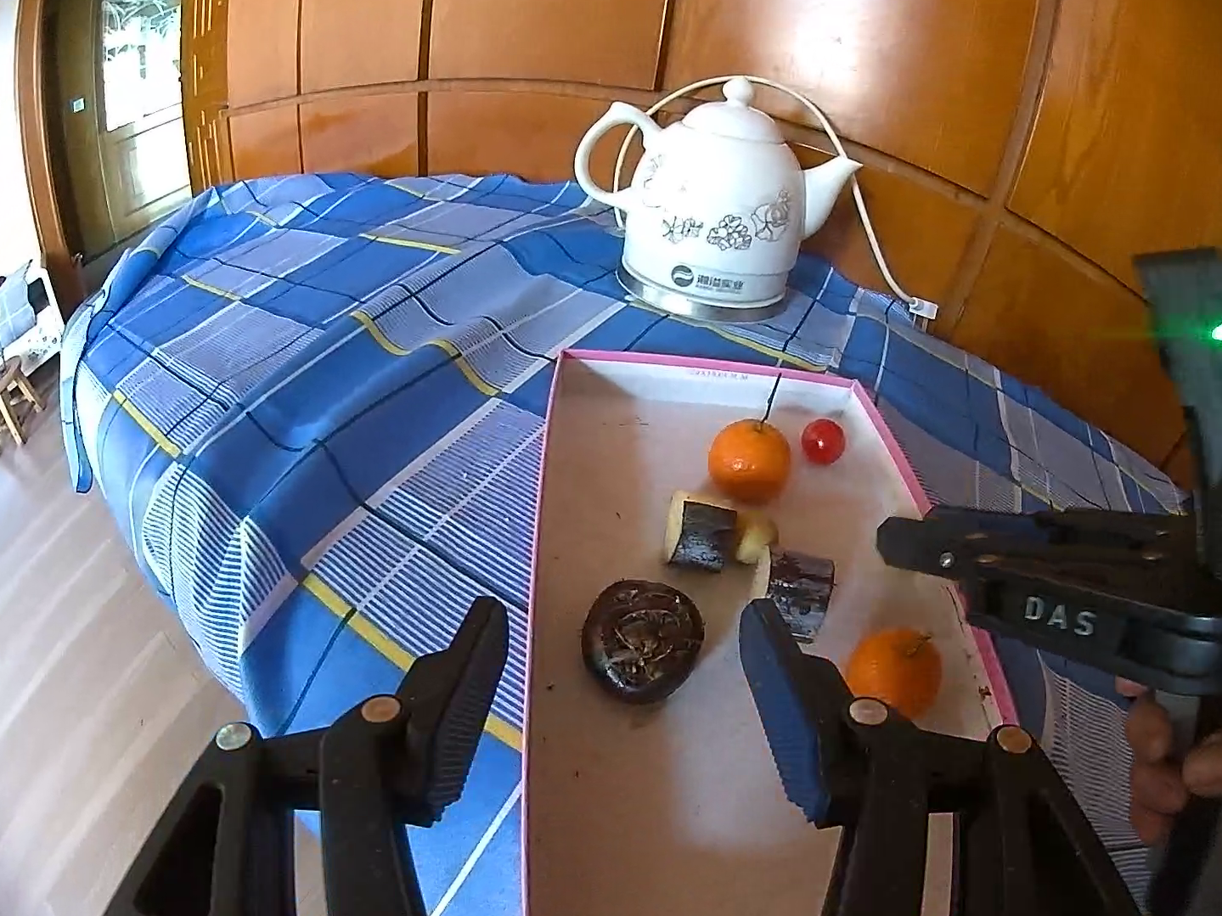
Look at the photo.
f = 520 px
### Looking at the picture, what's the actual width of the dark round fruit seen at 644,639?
approximately 1.6 inches

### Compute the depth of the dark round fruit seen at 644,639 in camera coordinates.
approximately 6.7 inches

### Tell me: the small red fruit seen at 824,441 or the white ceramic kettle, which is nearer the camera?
the small red fruit

